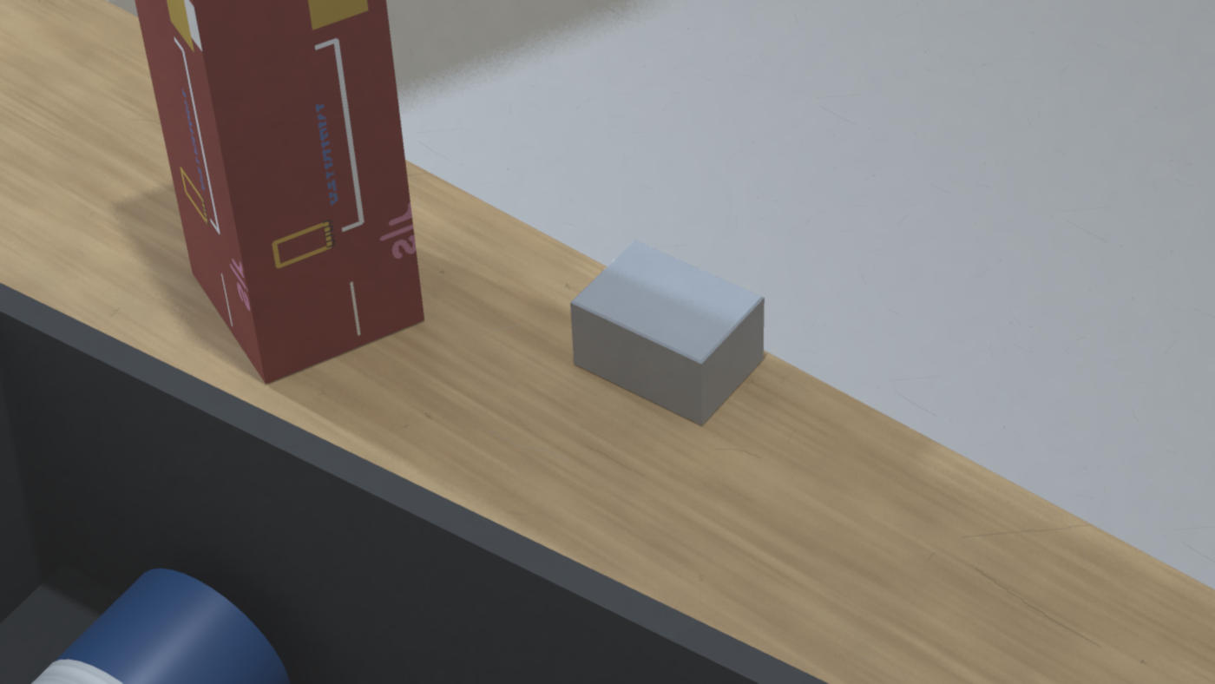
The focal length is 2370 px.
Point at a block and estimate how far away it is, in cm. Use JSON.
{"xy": [667, 331], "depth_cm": 80.6}
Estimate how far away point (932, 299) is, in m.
2.16
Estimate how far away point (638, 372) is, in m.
0.82
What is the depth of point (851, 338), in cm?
212.6
